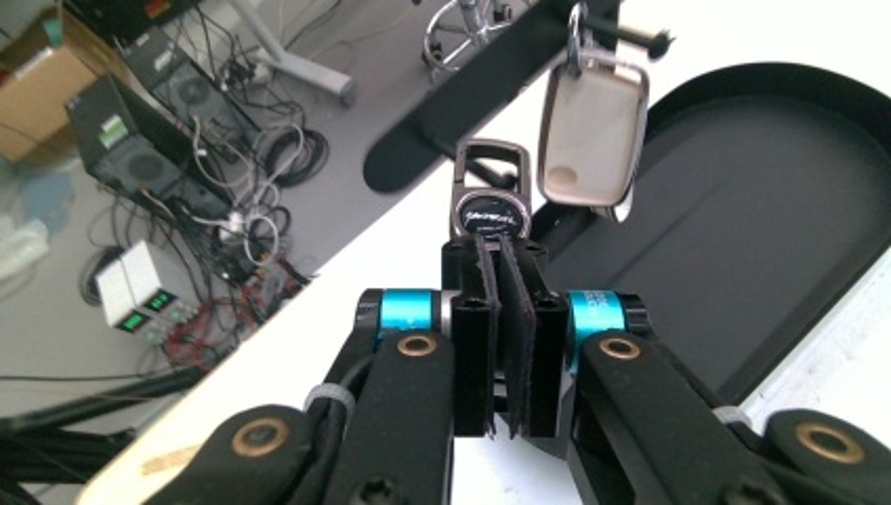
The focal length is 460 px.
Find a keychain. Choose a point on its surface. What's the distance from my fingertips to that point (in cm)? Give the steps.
Where the fingertips would meet: pixel (484, 282), depth ≈ 11.4 cm
Keychain: pixel (597, 87), depth ≈ 17.1 cm
Ahead = object depth - fingertip depth = 17.1 - 11.4 = 5.7 cm
Right of the fingertips ≈ 4.8 cm
Down from the fingertips ≈ -7.0 cm
Total distance = √(ahead² + right² + down²) = √(5.7² + 4.8² + (-7.0)²) = 10.2 cm
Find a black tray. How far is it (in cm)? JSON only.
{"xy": [753, 234], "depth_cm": 28.1}
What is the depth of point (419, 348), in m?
0.073
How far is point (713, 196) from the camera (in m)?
0.299
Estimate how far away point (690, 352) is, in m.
0.263
